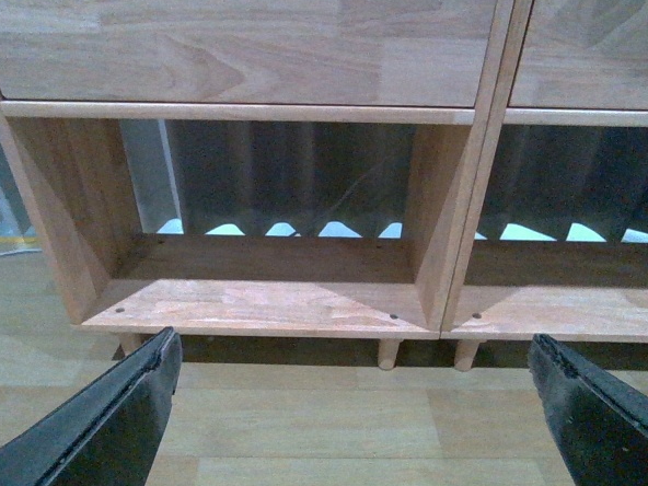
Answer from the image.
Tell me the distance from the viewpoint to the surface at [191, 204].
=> About 94.3 cm.
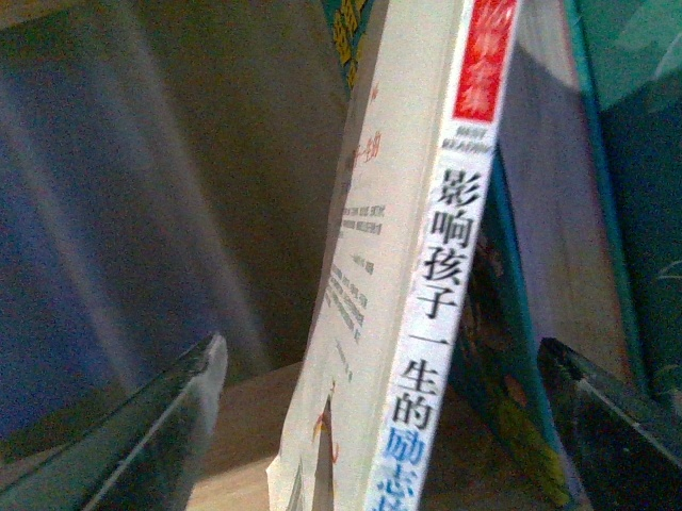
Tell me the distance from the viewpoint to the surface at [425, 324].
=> About 6.6 cm.
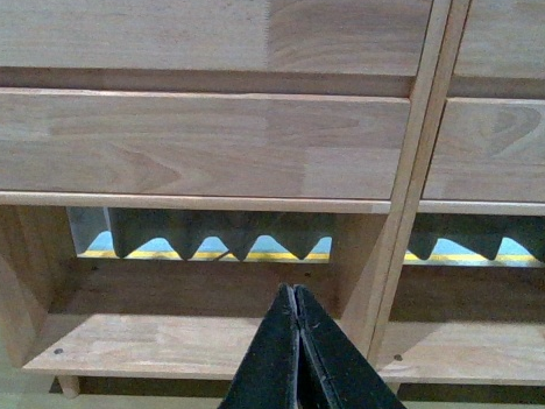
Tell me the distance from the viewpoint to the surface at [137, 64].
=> About 47.0 cm.
